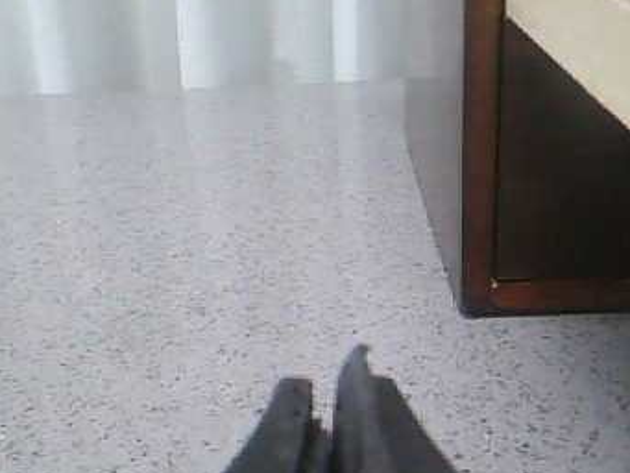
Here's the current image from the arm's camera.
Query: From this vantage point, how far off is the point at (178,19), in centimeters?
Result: That's 72.2 cm.
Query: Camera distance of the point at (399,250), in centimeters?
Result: 41.3 cm from the camera.
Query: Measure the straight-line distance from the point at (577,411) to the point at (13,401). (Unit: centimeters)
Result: They're about 18.6 cm apart.
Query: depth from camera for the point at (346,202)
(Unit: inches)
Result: Looks like 18.8 in.
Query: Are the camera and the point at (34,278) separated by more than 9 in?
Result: Yep.
